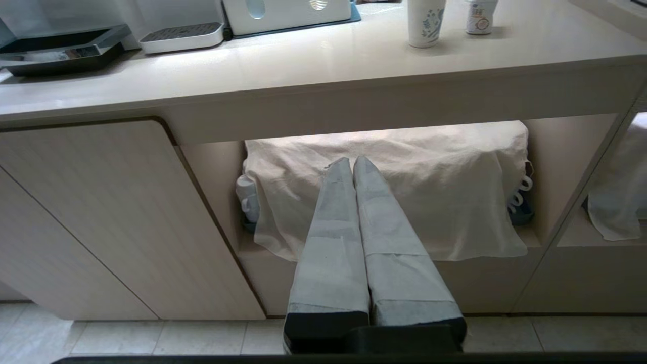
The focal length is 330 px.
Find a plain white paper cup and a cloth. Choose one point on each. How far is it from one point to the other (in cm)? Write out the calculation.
Plain white paper cup: at (423, 31), depth: about 57.3 cm
Cloth: at (452, 167), depth: about 80.8 cm
Difference across the image: about 26.6 cm
Depth difference = 80.8 - 57.3 = 23.5 cm
Total distance = sqrt(difference across the image^2 + depth difference^2) = sqrt(26.6^2 + 23.5^2) = 35.5 cm
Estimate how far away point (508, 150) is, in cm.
79.1
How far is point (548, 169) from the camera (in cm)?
77.5
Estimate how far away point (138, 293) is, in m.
1.081
